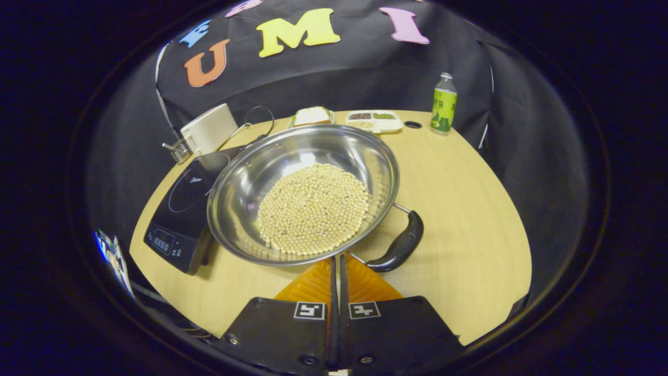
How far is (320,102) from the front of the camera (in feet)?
2.11

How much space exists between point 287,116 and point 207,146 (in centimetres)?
40.7

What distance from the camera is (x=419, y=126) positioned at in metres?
0.41

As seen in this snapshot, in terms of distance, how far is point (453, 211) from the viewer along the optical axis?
21.3 cm

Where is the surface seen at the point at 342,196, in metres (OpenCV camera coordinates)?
(0.011, 0.007, 0.232)

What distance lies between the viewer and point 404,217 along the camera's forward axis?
224 millimetres

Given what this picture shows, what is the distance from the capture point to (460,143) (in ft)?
1.09

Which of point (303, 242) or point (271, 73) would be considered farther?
point (271, 73)

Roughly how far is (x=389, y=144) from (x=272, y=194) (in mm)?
284

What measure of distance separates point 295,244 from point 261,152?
193mm

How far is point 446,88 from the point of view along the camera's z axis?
0.26 meters

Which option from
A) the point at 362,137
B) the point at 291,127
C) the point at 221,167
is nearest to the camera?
the point at 362,137

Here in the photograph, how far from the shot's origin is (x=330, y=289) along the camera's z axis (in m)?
0.09

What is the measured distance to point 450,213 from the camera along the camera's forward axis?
0.21m

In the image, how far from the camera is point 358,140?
247mm

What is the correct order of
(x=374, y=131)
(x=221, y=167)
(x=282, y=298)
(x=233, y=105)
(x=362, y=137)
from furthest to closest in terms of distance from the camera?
1. (x=233, y=105)
2. (x=374, y=131)
3. (x=221, y=167)
4. (x=362, y=137)
5. (x=282, y=298)

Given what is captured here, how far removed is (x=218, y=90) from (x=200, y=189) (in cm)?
68.4

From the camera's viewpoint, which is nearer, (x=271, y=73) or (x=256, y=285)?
(x=256, y=285)

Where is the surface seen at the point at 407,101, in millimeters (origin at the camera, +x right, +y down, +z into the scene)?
(322, -460, 591)

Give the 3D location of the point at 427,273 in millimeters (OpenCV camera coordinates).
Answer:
(113, 113, 159)

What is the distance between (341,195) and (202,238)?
8.92 inches

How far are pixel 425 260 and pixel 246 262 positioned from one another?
246mm

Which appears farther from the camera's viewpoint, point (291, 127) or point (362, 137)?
point (291, 127)
